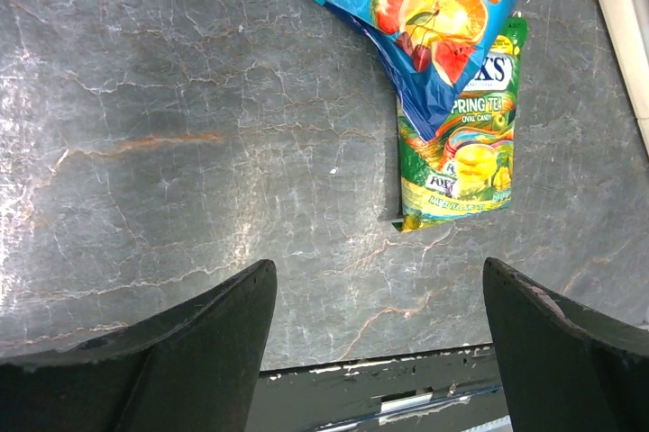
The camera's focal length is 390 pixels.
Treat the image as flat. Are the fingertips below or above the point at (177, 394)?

above

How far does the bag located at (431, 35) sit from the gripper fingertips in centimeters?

roughly 17.1 centimetres

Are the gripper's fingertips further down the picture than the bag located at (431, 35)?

yes

